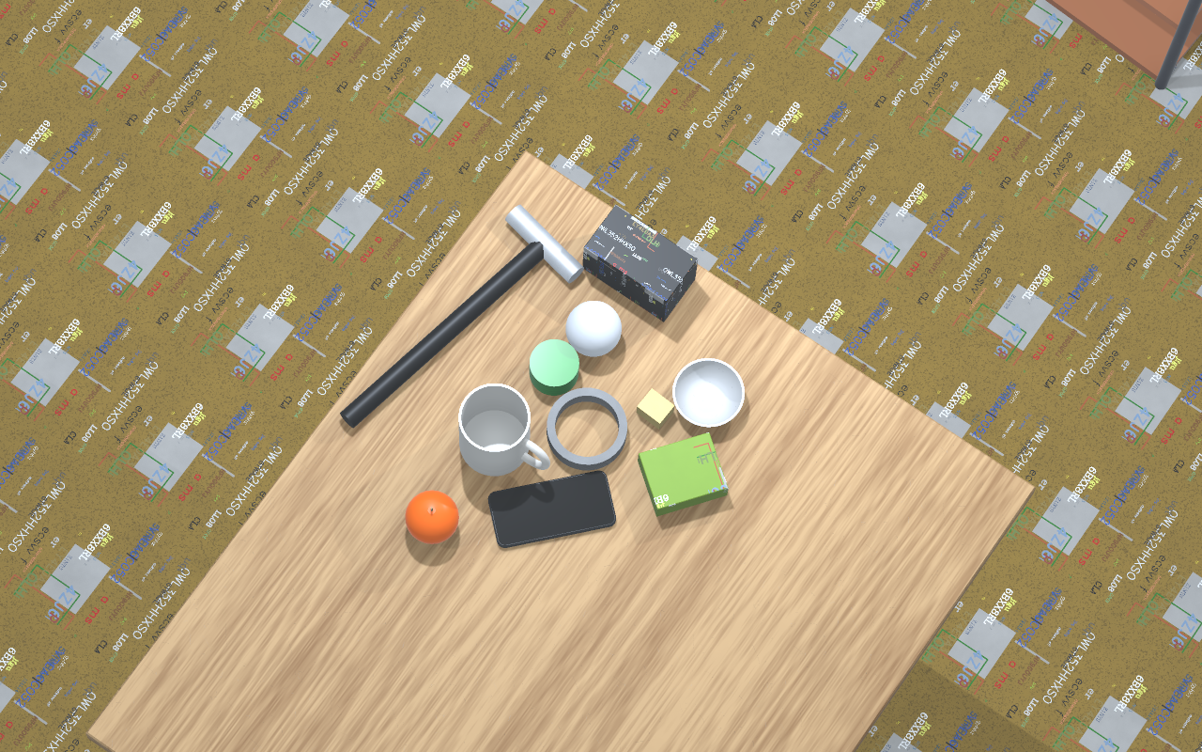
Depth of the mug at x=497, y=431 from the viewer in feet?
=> 15.8 ft
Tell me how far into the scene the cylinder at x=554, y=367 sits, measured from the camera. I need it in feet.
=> 15.8 ft
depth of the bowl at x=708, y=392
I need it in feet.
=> 15.8 ft
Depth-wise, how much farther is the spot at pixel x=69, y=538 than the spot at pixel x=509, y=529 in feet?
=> 2.4 ft
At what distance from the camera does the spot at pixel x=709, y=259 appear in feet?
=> 18.5 ft
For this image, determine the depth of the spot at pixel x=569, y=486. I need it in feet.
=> 15.7 ft
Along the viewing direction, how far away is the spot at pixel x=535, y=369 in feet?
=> 15.7 ft
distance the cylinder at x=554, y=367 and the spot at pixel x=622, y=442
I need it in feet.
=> 0.4 ft
